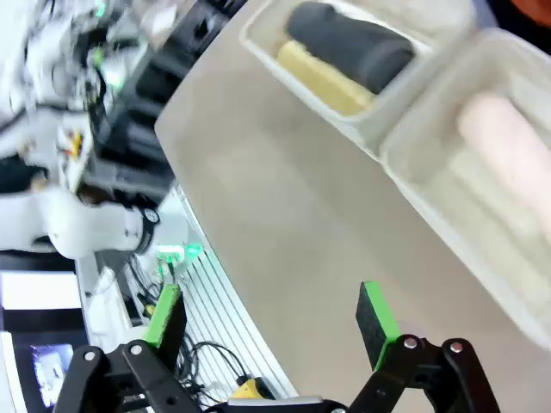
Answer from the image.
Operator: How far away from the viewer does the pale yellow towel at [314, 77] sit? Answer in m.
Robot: The pale yellow towel at [314, 77] sits about 0.419 m away.
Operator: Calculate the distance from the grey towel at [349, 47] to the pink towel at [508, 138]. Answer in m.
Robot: About 0.202 m apart.
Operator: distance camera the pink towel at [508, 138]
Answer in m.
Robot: It's roughly 0.256 m from the lens.
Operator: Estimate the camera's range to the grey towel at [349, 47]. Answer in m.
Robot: Looks like 0.312 m.
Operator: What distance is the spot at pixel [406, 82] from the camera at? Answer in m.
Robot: I'd estimate 0.277 m.
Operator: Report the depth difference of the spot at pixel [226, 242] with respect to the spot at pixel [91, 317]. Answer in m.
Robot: About -0.472 m.
